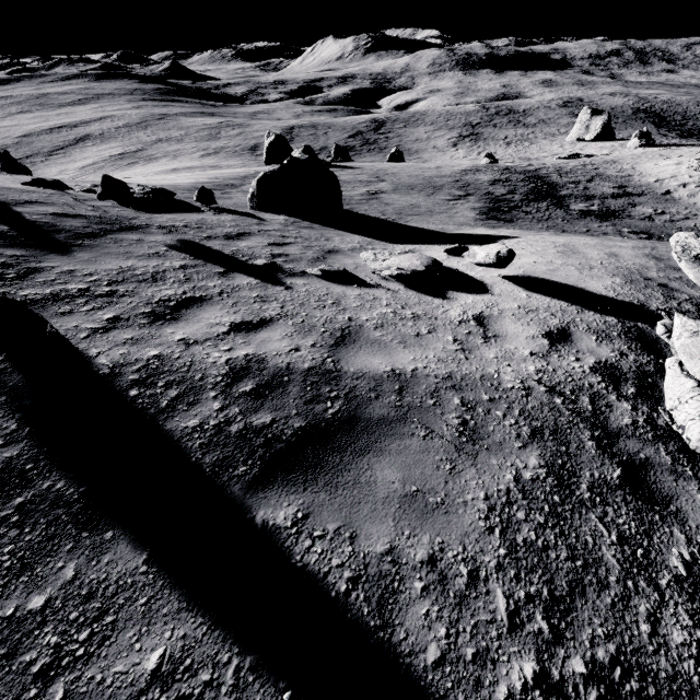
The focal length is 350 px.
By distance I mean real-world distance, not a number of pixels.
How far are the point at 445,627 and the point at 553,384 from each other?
2.85 meters

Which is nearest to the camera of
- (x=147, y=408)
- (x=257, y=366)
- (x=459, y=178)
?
(x=147, y=408)

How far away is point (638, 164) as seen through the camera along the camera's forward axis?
28.7m

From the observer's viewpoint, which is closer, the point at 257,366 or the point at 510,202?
the point at 257,366

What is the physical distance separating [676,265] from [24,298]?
12582 mm

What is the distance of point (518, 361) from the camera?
14.0 feet

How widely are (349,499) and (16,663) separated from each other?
190 centimetres

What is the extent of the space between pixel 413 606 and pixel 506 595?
0.62m

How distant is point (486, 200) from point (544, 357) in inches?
644

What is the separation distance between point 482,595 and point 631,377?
130 inches

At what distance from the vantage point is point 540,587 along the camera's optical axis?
228 cm

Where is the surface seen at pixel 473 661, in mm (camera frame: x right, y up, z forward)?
(681, -1723, 1938)

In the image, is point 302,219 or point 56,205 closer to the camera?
point 56,205

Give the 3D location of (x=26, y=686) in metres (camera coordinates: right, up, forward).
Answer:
(-1.53, -1.60, 1.66)

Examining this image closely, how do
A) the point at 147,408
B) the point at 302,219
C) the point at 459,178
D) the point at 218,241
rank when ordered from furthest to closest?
the point at 459,178, the point at 302,219, the point at 218,241, the point at 147,408

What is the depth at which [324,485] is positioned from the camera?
8.77 ft

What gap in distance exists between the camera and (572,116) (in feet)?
247

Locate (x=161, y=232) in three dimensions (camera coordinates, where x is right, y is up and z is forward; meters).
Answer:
(-3.95, 2.46, 7.34)

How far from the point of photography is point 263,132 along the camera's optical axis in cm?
6881

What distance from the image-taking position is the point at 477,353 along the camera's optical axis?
14.5 feet

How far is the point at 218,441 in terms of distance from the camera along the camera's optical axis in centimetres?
283

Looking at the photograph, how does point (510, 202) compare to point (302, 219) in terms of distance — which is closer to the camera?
point (302, 219)

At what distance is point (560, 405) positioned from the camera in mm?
3682
